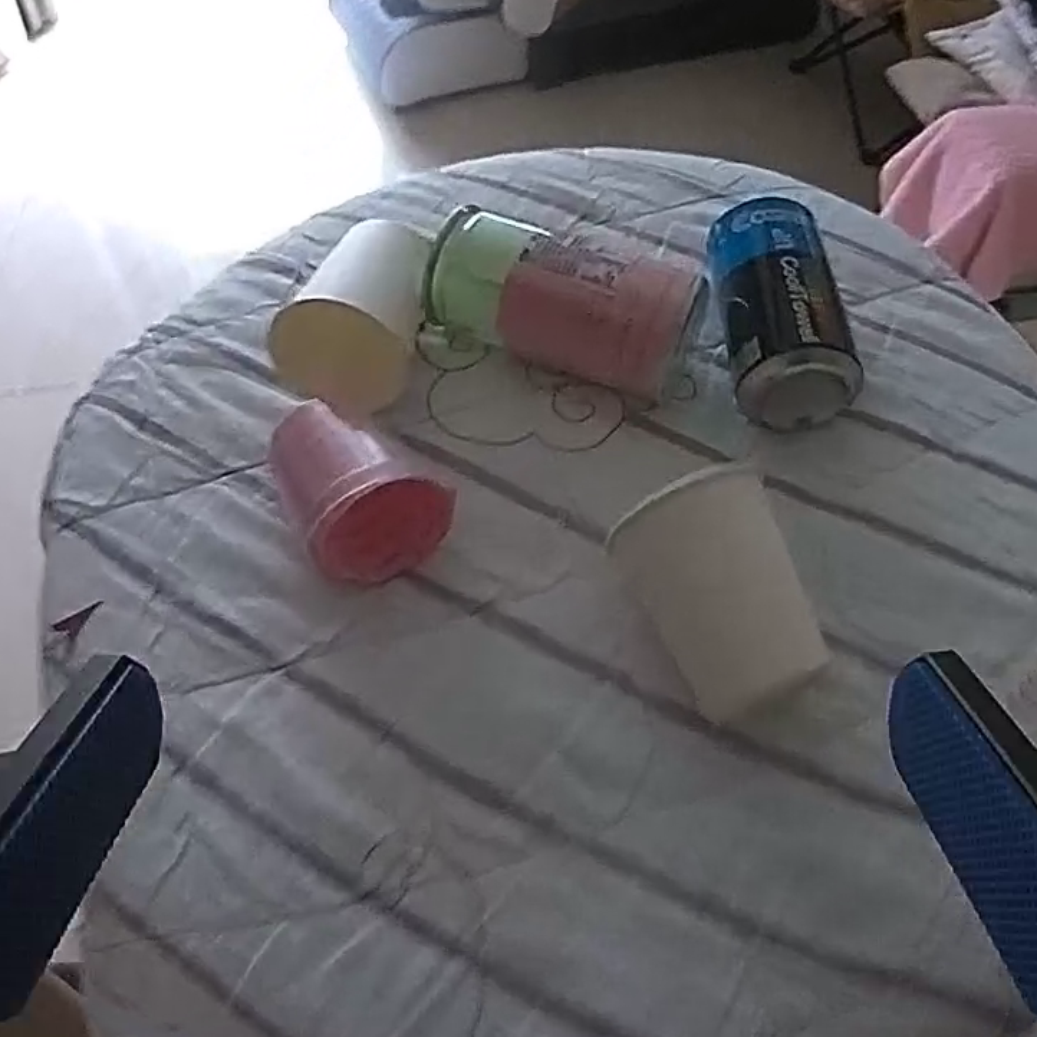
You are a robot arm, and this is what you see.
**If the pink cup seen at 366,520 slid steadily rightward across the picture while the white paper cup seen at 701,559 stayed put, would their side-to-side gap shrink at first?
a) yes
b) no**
a

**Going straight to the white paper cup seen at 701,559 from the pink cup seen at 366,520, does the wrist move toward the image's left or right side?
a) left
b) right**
b

